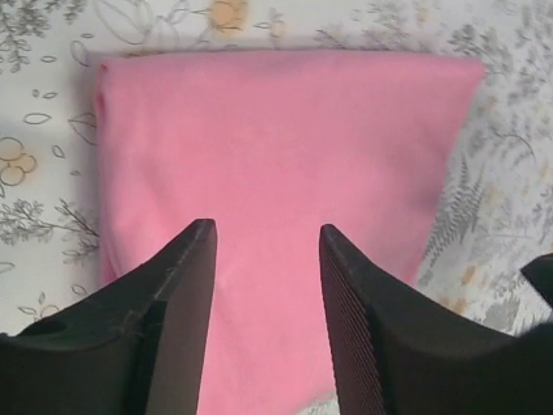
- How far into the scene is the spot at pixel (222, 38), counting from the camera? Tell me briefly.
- Somewhere near 21.6 cm.
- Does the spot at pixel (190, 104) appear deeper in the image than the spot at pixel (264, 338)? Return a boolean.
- False
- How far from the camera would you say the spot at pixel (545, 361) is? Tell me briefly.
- Maybe 3.4 cm.
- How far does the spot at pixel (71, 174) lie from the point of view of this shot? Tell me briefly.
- 19.3 cm or so.
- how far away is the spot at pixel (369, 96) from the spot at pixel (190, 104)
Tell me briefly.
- roughly 10.9 cm
